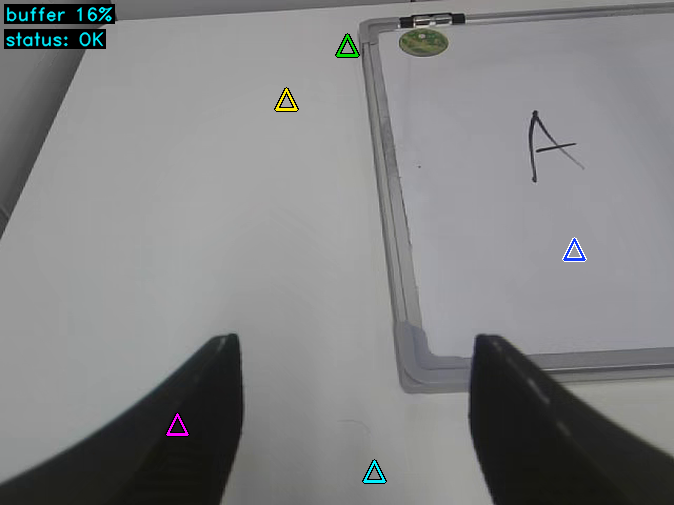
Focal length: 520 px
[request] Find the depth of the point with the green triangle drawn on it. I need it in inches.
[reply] 23.5 inches.
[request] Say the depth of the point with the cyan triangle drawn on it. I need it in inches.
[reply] 12.3 inches.
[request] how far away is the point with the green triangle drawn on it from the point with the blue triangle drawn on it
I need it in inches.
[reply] 13.6 inches.
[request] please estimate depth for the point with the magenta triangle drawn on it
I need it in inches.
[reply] 3.2 inches.
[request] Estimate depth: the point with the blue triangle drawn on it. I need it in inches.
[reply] 15.8 inches.
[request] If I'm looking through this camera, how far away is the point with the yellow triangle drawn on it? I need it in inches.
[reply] 21.3 inches.
